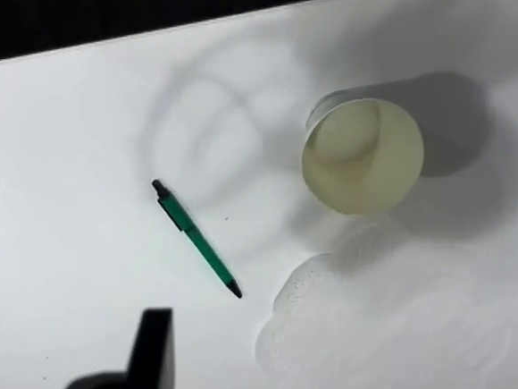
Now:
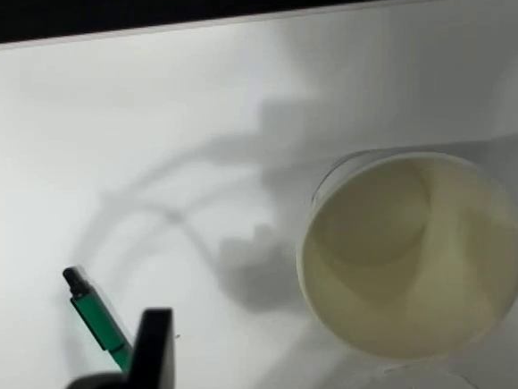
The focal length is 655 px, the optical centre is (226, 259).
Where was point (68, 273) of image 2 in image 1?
[155, 183]
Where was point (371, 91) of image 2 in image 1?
[339, 53]
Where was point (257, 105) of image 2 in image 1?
[268, 68]
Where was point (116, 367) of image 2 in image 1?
[187, 242]
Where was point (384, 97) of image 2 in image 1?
[347, 57]
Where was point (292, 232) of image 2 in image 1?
[296, 146]
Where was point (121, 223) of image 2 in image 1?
[186, 148]
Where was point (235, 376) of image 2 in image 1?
[263, 241]
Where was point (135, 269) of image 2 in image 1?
[196, 177]
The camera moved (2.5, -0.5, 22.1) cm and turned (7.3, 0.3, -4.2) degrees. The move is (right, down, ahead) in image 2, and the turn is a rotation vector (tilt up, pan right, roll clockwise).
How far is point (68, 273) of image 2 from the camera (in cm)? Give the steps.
In image 1: (155, 183)
Lens distortion: small
With the camera's turn undone = (155, 183) rotated by (-7.3, -0.3, 4.2) degrees = (155, 262)
Disparity in x = 155 - 68 = 87 px
Pixels from centre = 155 - 226 = -71 px
Depth = (focal length * move right - pixels from centre * move ahead) / disparity = (655 * 2.5 - (-71) * 22.1) / 87 = (1637.5 - (-1569.1)) / 87 = 3206.6 / 87 = 36.9 cm
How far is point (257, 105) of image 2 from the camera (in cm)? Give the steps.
In image 1: (268, 68)
Lens distortion: small
With the camera's turn undone = (268, 68) rotated by (-7.3, -0.3, 4.2) degrees = (274, 159)
Disparity in y = 159 - 105 = 54 px
Pixels from centre = 159 - 259 = -100 px
Depth = (focal length * move down - pixels from centre * move ahead) / disparity = (655 * (-0.5) - (-100) * 22.1) / 54 = (-327.5 - (-2210)) / 54 = 1882.5 / 54 = 34.9 cm
